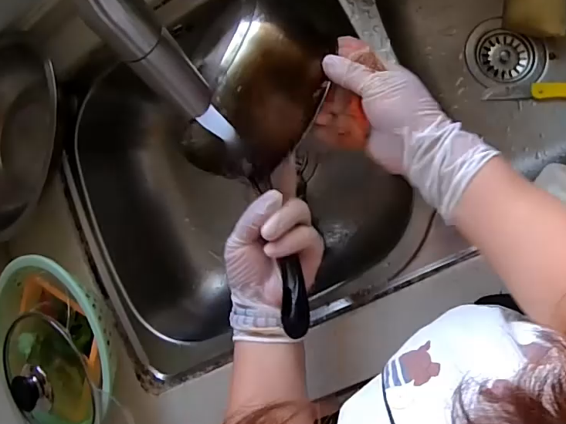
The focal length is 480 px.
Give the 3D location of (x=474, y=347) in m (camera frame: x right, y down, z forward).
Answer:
(0.115, 0.084, 0.266)

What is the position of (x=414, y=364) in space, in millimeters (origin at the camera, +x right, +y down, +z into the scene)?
(83, 99, 288)

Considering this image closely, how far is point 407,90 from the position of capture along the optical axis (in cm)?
34.9

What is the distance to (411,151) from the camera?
351mm

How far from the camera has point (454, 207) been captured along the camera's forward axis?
338 mm

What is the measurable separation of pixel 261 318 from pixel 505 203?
0.720ft

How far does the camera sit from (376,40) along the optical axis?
482mm

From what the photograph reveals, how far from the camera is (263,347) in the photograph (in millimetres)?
396

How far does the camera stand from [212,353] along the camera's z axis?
0.581 metres

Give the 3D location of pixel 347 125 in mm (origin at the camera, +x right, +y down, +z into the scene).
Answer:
(52, -73, 399)

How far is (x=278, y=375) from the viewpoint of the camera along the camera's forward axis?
377 mm

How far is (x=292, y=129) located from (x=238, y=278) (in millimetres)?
129

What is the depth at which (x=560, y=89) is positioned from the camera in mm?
549

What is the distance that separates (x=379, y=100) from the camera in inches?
14.04
